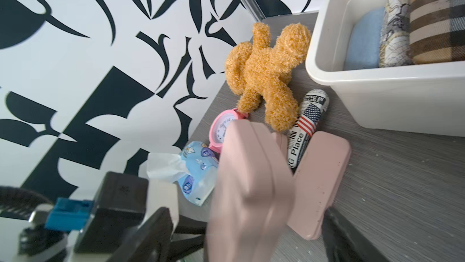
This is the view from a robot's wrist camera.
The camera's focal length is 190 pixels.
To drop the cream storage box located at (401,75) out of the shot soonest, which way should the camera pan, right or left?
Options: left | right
left
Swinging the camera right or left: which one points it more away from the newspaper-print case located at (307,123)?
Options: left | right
left
